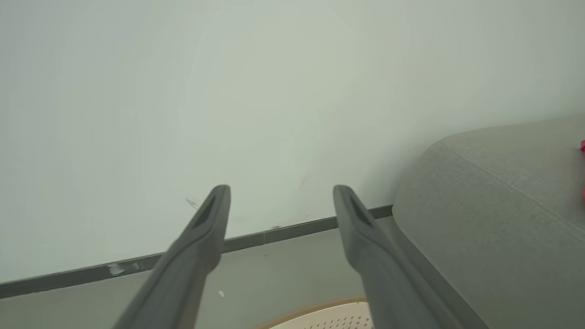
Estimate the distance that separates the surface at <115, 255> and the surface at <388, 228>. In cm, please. Approximately 66.6 cm
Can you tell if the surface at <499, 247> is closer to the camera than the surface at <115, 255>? Yes
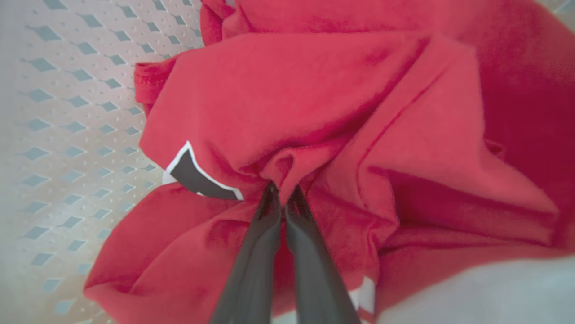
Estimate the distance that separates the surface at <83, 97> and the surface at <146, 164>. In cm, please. Approximately 6.1 cm
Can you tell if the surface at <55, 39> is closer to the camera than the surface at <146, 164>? Yes
